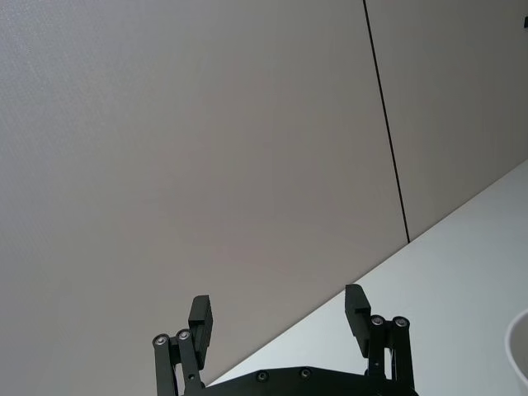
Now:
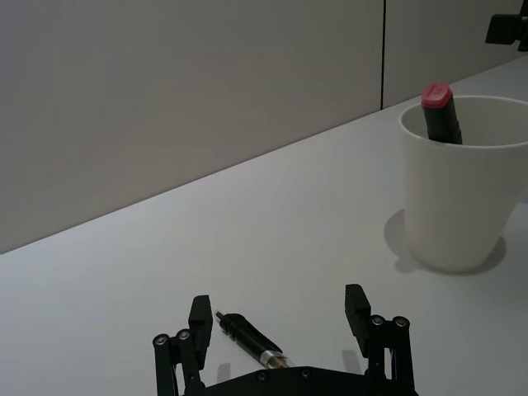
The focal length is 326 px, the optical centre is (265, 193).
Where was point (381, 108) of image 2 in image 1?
[408, 241]
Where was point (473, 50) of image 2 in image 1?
[483, 166]
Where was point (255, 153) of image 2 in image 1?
[286, 325]
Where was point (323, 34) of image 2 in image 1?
[339, 190]
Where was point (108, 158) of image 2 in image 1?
[120, 379]
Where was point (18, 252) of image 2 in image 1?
out of view
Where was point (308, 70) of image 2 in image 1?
[330, 227]
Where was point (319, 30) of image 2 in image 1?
[334, 187]
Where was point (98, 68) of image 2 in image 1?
[107, 283]
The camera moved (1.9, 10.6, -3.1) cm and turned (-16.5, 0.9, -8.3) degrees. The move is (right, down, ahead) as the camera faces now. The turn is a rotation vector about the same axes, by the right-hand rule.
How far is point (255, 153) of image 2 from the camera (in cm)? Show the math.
Same point in image 1: (286, 325)
Lens distortion: small
With the camera's turn undone = (286, 325) rotated by (16.5, -0.9, 8.3) degrees = (268, 226)
Disparity in y = 226 - 153 = 73 px
Pixels from centre = 226 - 193 = 33 px
Depth = (focal length · move down - pixels from centre · move ahead) / disparity = (326 · 10.6 - 33 · (-3.1)) / 73 = (3455.6 - (-102.3)) / 73 = 3557.9 / 73 = 48.7 cm
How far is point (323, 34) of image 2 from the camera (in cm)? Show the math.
Same point in image 1: (339, 190)
Lens distortion: small
With the camera's turn undone = (339, 190) rotated by (16.5, -0.9, 8.3) degrees = (343, 105)
Disparity in y = 105 - 34 = 71 px
Pixels from centre = 105 - 193 = -88 px
Depth = (focal length · move down - pixels from centre · move ahead) / disparity = (326 · 10.6 - (-88) · (-3.1)) / 71 = (3455.6 - 272.8) / 71 = 3182.8 / 71 = 44.8 cm
